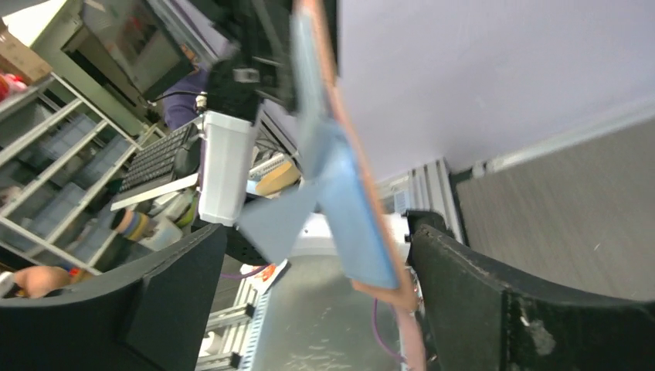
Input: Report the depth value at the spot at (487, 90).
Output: ~26.0 inches
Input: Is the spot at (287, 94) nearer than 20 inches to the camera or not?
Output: yes
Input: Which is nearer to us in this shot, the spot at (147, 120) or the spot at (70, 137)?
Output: the spot at (70, 137)
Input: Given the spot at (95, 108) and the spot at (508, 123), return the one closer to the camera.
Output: the spot at (508, 123)
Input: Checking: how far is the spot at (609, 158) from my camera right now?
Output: ~21.6 inches
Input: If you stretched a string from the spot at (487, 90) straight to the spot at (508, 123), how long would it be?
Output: ~3.8 inches
